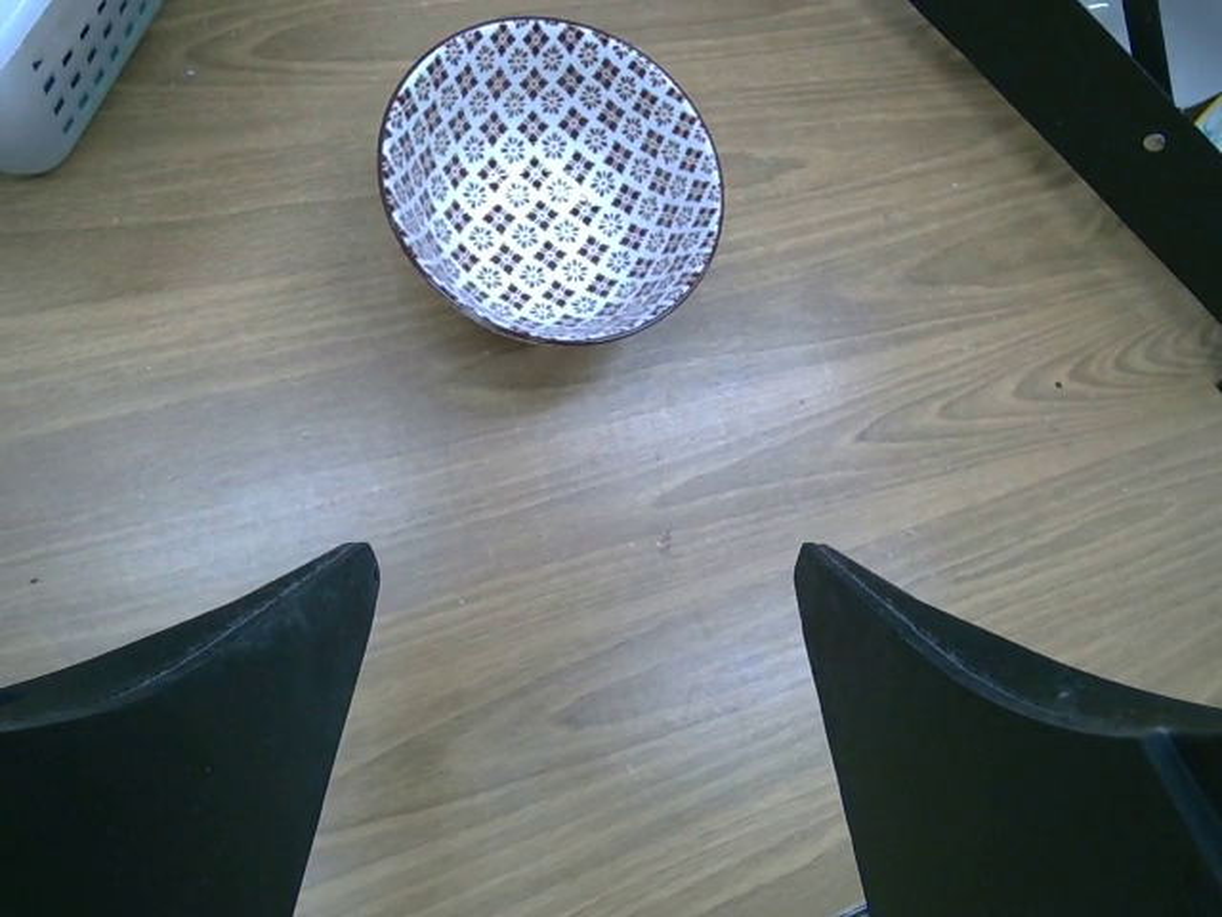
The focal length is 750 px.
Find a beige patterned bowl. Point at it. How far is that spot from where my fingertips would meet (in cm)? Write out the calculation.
Where the fingertips would meet: at (583, 562), depth ≈ 14.9 cm
Beige patterned bowl: at (548, 167), depth ≈ 29.7 cm
Ahead = object depth - fingertip depth = 29.7 - 14.9 = 14.8 cm
Right of the fingertips ≈ -2.0 cm
Down from the fingertips ≈ -13.8 cm
Straight-line distance = sqrt(ahead^2 + right^2 + down^2) = sqrt(14.8^2 + (-2.0)^2 + (-13.8)^2) = 20.3 cm
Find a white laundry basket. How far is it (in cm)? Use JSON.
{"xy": [65, 48], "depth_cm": 22.2}
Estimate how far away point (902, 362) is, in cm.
34.3
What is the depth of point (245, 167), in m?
0.28
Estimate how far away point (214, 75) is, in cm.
28.5
